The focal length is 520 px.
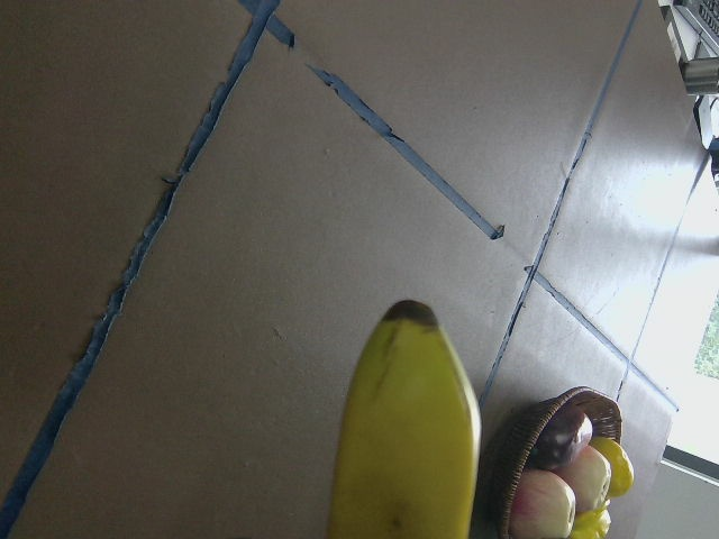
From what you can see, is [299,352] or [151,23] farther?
[299,352]

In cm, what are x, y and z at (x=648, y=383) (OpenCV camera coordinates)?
(51.7, 19.9, 93.3)

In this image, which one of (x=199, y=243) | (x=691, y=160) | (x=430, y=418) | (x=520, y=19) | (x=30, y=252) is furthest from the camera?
(x=691, y=160)

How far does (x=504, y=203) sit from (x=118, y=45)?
365mm

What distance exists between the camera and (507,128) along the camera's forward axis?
1.597 ft

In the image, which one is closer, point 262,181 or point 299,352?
point 262,181

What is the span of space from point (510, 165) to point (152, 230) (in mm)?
348

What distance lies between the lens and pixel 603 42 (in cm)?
58.1

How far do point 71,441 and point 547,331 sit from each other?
0.512 metres

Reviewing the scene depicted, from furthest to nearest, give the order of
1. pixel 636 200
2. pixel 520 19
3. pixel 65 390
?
pixel 636 200 → pixel 520 19 → pixel 65 390

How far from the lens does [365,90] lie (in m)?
0.362

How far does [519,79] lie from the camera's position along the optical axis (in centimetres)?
48.4

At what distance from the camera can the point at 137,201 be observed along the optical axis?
272 millimetres

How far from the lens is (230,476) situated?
0.346 meters

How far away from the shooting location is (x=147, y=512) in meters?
0.309

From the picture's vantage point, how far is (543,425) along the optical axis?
1.849ft

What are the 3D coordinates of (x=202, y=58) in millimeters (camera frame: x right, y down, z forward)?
(-84, -115, 281)

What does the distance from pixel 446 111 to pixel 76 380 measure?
325 mm

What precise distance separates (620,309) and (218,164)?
26.51 inches

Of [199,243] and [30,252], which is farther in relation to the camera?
[199,243]

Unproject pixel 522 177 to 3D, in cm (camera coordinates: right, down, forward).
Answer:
(16.2, -9.4, 52.1)

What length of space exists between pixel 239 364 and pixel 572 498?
1.401 ft

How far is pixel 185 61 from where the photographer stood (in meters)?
0.275
